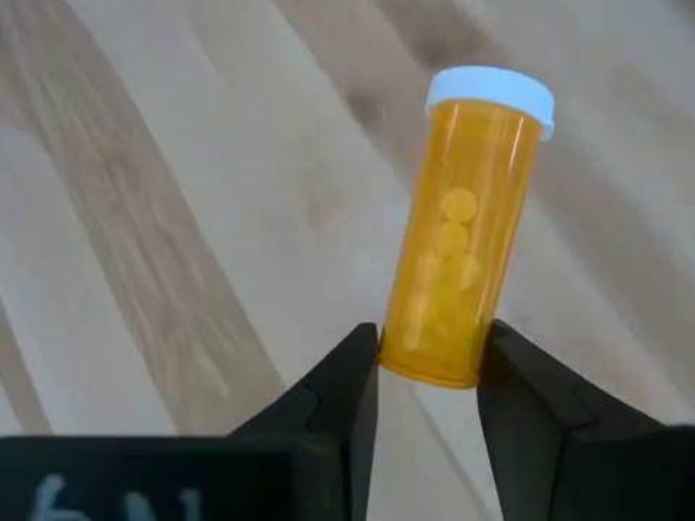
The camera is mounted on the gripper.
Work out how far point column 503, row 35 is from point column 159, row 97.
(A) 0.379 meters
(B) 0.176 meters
B
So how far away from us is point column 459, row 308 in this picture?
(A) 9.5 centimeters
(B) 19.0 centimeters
A
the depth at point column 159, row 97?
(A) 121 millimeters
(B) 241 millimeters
B
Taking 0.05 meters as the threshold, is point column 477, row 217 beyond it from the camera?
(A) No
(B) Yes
B
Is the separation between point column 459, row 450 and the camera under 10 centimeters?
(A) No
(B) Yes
A
